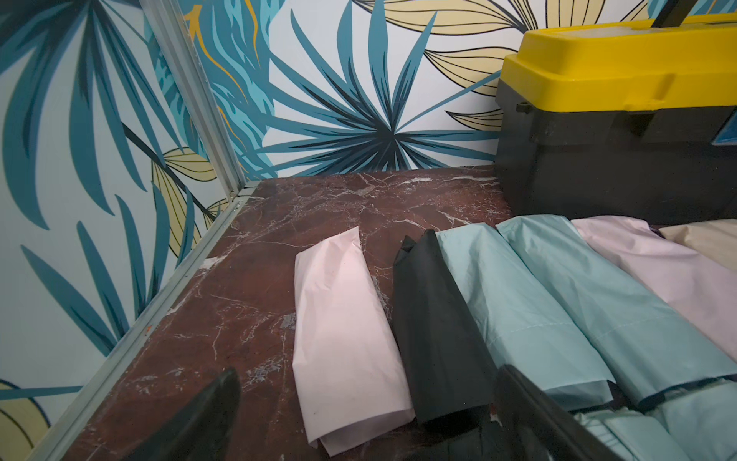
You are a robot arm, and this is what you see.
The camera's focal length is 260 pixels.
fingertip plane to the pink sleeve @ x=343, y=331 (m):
0.091
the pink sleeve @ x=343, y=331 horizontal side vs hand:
left
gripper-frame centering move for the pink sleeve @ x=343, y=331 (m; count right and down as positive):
[-0.020, 0.077]
